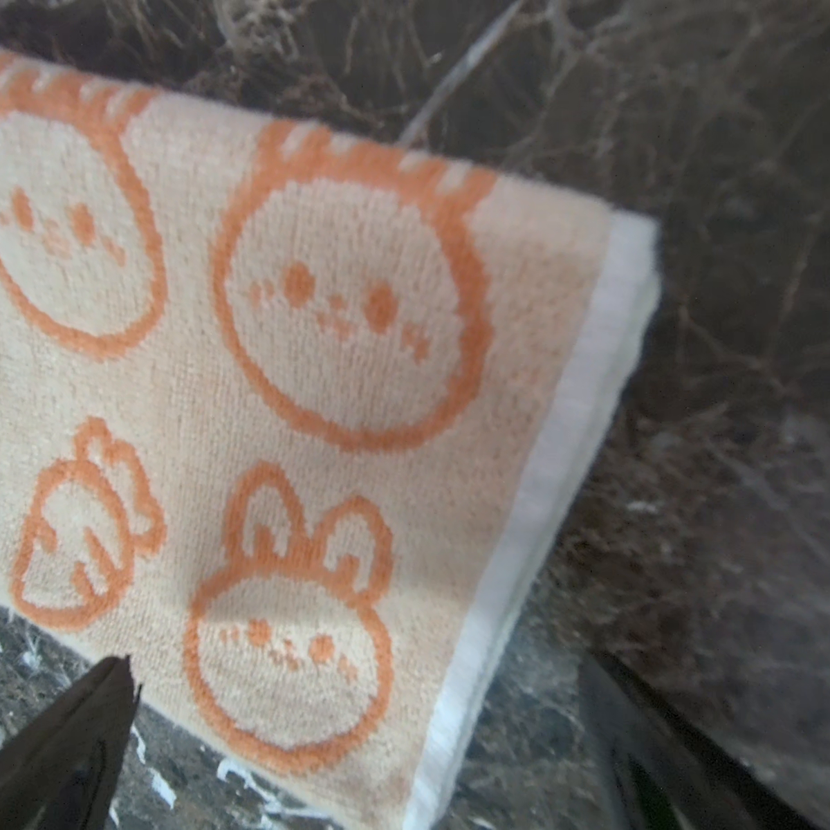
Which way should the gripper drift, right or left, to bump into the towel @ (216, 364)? left
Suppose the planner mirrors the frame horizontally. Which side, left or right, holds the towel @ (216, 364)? right
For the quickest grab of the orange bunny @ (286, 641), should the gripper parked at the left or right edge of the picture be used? left
